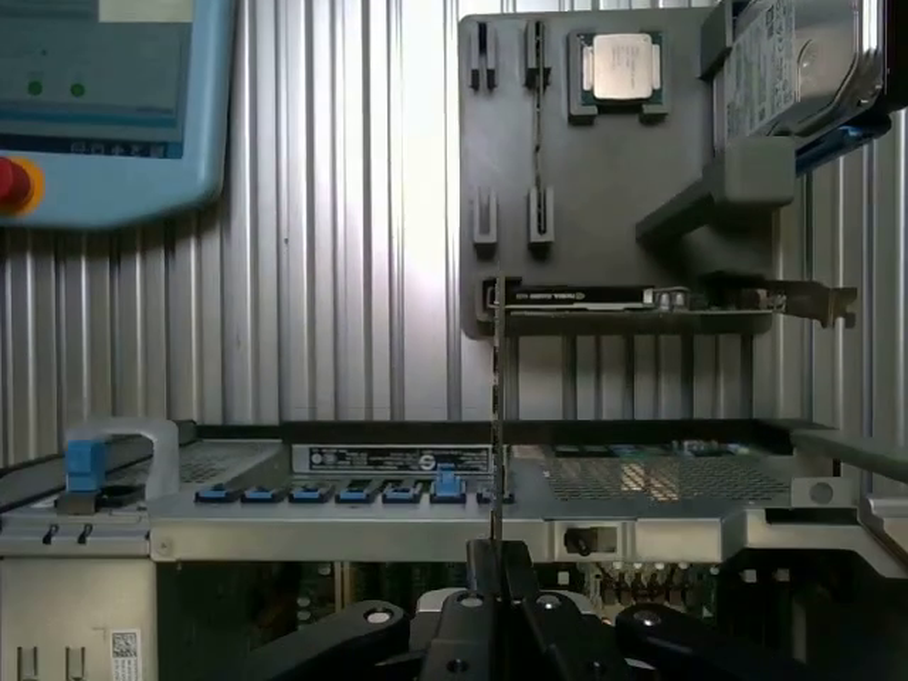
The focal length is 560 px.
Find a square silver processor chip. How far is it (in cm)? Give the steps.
Pixel: (622, 63)
Edge pixels: (583, 66), (660, 66)
Apparent span = 660 - 583 = 77 px
True span ≈ 5.0 cm
Distance = focal length * true span / apparent span = 560 * 5.0 / 77 = 36.4 cm
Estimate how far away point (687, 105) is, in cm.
37.0
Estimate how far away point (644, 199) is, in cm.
37.2
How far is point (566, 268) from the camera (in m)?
0.374
